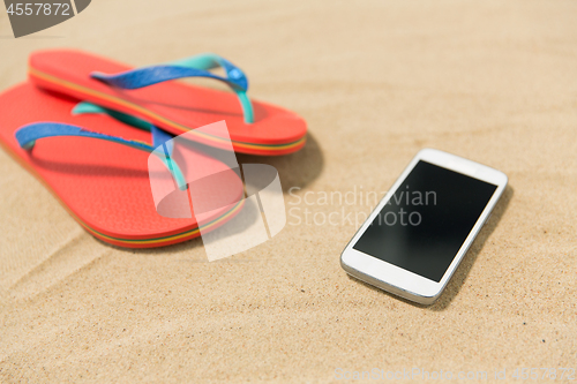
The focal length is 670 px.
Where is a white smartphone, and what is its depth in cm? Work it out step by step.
Pixel: (424, 225)
Endpoints: (371, 284), (480, 164)
Span in the image = sqrt((480 - 371)**2 + (284 - 164)**2) = 162 px
Actual span ~ 11.4 cm
Depth = focal length * actual span / span in the image = 670 * 11.4 / 162 = 47.1 cm
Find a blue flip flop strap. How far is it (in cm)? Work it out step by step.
Pixel: (79, 132)
Endpoints: (19, 128), (178, 166)
Span in the image = sqrt((178 - 19)**2 + (166 - 128)**2) = 163 px
Actual span ~ 12.3 cm
Depth = focal length * actual span / span in the image = 670 * 12.3 / 163 = 50.6 cm
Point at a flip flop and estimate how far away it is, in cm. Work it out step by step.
Pixel: (172, 98)
Endpoints: (29, 61), (306, 130)
Span in the image = sqrt((306 - 29)**2 + (130 - 61)**2) = 285 px
Actual span ~ 23.0 cm
Depth = focal length * actual span / span in the image = 670 * 23.0 / 285 = 54.1 cm
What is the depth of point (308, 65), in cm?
64.7
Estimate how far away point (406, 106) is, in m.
0.589
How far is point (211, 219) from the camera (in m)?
0.476
